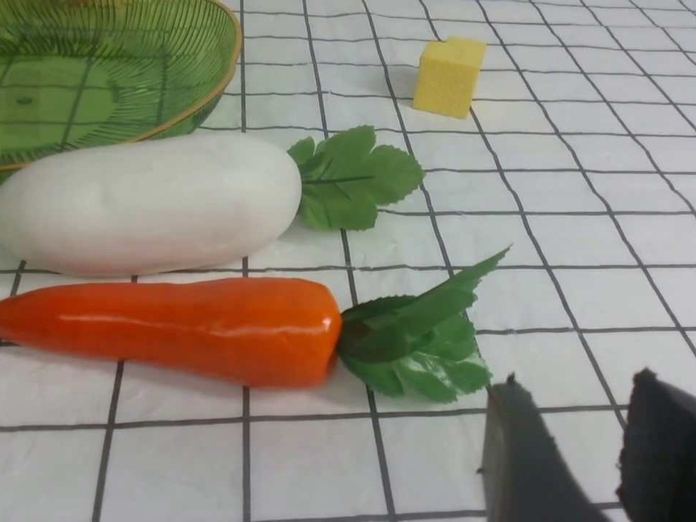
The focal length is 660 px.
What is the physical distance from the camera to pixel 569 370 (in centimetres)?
28.1

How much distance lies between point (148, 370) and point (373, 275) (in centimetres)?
11.2

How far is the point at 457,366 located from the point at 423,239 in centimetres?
9.8

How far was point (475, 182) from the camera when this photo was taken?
0.375 metres

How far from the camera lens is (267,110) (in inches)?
16.37

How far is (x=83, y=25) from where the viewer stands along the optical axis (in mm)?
446

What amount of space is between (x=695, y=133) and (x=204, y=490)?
37.2cm

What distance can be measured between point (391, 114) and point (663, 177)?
6.44 inches

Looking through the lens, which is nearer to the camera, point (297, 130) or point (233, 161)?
point (233, 161)

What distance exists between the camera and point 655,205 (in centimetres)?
36.9

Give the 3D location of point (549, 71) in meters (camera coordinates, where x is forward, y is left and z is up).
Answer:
(0.477, -0.142, 0.134)

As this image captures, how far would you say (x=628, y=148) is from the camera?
410 mm

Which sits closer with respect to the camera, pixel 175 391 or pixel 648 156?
pixel 175 391

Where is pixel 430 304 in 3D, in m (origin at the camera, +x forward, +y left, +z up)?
(0.238, -0.030, -0.016)

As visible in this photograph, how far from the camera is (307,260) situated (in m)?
0.315

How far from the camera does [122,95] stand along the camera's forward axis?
405 millimetres

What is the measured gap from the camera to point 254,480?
231 mm

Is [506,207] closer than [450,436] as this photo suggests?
No

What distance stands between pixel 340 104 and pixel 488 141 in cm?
9.6

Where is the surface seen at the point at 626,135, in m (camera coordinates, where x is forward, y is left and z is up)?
(0.421, -0.174, 0.078)

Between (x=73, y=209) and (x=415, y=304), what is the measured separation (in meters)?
0.140
